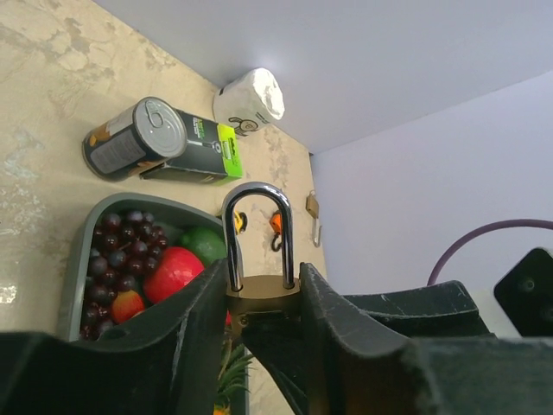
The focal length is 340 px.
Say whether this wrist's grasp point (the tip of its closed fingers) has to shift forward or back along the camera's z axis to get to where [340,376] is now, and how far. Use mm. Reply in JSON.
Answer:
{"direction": "back", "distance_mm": 100}

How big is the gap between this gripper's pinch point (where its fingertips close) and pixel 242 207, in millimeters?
542

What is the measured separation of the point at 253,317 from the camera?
0.132 metres

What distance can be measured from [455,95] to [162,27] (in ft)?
2.369

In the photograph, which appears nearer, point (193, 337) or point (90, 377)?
point (90, 377)

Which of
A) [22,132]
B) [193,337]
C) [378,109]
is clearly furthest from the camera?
[378,109]

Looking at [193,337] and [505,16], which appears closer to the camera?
[193,337]

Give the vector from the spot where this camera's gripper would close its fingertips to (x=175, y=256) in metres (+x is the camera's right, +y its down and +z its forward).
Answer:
(-0.124, 0.033, 0.271)

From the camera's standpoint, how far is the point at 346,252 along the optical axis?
3.257ft

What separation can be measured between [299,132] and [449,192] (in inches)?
17.08

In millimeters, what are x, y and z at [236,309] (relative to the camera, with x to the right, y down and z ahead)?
(-18, 38, 131)

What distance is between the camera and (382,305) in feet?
0.559

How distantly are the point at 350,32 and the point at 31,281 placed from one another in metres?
0.617

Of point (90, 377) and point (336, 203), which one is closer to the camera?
point (90, 377)

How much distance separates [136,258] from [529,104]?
3.086 feet

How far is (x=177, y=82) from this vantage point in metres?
0.600

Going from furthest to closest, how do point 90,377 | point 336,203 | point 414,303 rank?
point 336,203
point 414,303
point 90,377

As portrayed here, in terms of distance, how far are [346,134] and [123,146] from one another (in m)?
0.736

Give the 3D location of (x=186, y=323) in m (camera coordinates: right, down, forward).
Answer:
(-0.022, 0.027, 0.079)

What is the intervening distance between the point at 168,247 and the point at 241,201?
26.0cm

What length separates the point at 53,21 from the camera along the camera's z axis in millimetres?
423

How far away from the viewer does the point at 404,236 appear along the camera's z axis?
916 mm

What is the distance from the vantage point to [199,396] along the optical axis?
7.3 cm

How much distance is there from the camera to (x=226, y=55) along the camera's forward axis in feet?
2.070

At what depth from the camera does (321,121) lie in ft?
2.983

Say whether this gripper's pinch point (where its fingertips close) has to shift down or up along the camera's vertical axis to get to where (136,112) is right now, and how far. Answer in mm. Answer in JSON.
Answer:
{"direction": "up", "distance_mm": 132}

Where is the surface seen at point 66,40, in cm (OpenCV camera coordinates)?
(-28.1, -22.1, 43.3)
